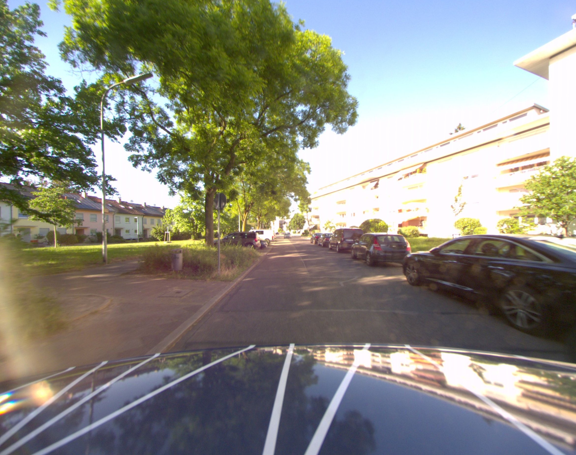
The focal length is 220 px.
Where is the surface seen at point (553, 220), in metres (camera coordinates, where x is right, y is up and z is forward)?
(24.87, 0.63, 20.44)

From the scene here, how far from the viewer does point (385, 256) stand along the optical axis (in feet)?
29.6

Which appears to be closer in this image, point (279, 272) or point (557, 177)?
point (279, 272)

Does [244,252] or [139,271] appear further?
[244,252]

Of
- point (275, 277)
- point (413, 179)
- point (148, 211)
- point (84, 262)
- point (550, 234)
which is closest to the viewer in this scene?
point (275, 277)

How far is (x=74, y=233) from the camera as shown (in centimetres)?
3867

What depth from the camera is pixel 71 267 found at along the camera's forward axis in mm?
9803

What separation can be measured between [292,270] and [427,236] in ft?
106

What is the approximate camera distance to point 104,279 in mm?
7976

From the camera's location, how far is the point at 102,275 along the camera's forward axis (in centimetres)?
873

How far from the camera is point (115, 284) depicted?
724cm

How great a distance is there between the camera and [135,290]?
6532mm

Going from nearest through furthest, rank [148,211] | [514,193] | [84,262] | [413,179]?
[84,262], [514,193], [413,179], [148,211]

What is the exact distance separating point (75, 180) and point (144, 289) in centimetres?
928

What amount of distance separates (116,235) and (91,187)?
3802 centimetres

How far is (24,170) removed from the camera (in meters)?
12.0

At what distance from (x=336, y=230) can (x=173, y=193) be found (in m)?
43.7

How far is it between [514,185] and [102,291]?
34.6 m

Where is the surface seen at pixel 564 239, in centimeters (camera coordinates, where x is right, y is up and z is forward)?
(2338, -103, 1840)

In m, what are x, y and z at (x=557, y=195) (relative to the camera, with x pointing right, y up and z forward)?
(21.70, 2.58, 17.63)

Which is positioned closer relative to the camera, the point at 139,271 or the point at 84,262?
the point at 139,271

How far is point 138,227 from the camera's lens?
52.7 m

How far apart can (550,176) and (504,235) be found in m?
6.37
